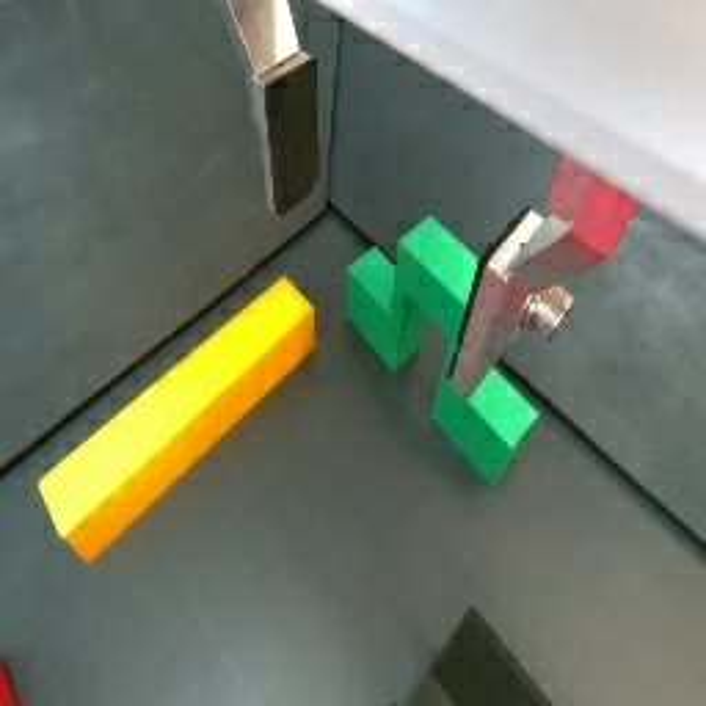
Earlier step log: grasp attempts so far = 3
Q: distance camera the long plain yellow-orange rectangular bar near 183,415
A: It's about 28.9 cm away.
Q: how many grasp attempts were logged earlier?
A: The log gave 3 grasp attempts.
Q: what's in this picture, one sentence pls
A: A gripper's view of a long yellow bar and a green stepped block in the corner of a dark grey enclosure.
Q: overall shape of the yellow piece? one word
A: Rectangular
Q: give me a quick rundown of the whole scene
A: A yellow bar and a green stepped block sit on a dark grey floor near the corner of two dark walls. Gripper fingers with dark pads reach in from the top and bottom, and a bit of something red shows at the lower left edge.
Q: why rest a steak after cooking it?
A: So it keeps more of its juices
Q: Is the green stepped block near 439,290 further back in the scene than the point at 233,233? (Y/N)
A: N
